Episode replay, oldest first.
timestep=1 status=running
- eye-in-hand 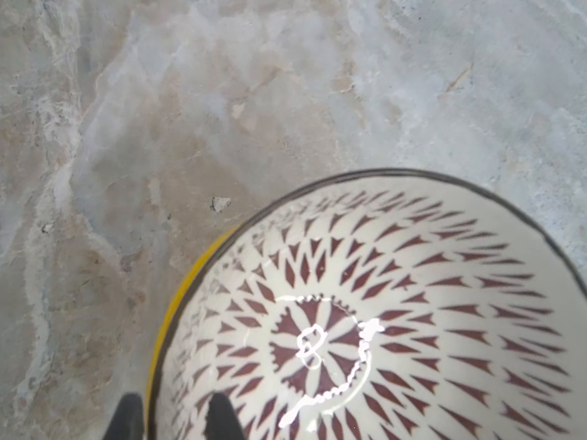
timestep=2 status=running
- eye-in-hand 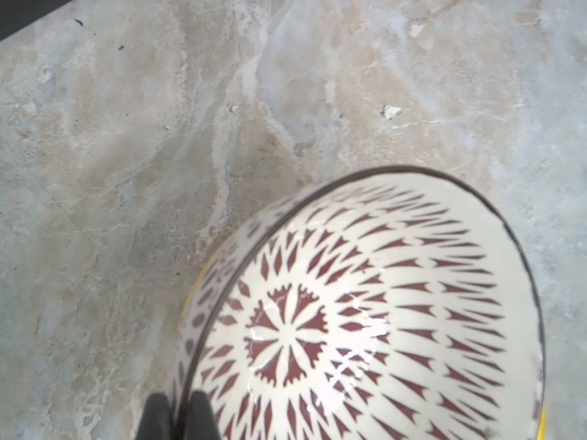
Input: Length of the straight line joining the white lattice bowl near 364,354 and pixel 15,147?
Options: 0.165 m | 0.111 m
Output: 0.165 m
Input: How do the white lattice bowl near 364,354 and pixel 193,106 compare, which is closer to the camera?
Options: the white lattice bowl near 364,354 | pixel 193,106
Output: the white lattice bowl near 364,354
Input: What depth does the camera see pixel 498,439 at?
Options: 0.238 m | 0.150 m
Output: 0.150 m
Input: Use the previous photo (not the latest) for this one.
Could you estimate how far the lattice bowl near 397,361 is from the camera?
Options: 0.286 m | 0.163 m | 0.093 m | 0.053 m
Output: 0.163 m
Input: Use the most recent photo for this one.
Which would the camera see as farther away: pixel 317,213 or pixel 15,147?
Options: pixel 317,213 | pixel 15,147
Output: pixel 15,147
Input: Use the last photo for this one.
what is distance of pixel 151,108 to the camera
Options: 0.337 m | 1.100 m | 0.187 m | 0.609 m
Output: 0.187 m
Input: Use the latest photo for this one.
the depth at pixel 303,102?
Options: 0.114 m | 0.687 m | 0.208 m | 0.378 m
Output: 0.208 m
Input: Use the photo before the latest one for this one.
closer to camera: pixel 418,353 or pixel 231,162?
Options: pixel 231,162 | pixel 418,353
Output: pixel 418,353
